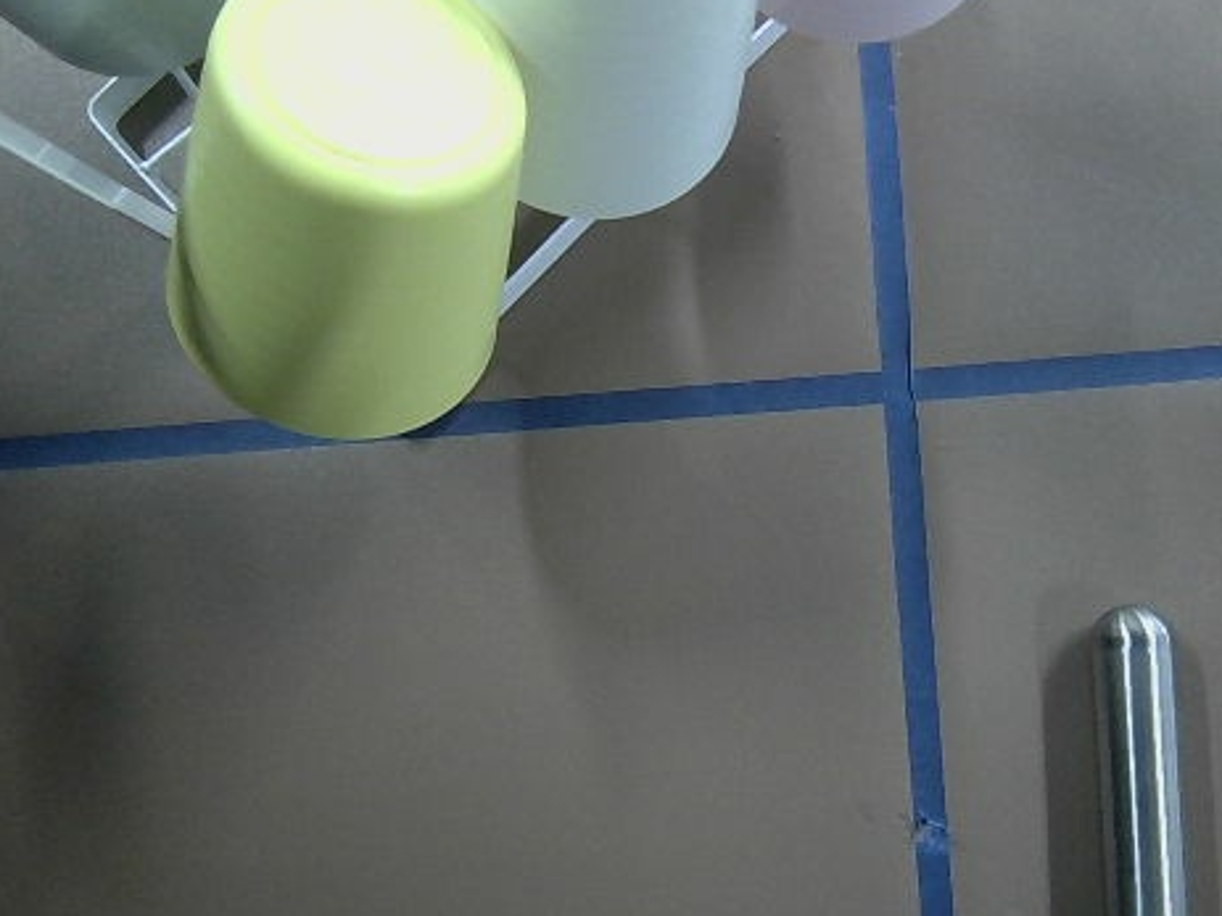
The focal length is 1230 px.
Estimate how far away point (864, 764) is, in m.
0.37
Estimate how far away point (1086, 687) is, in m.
0.36
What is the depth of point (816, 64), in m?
0.37
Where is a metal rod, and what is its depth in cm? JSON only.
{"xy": [1136, 645], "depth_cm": 34.9}
